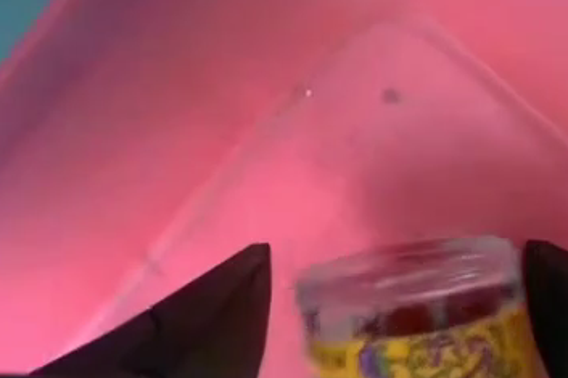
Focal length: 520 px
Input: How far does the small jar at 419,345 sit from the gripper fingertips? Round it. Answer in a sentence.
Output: It's 3 centimeters.
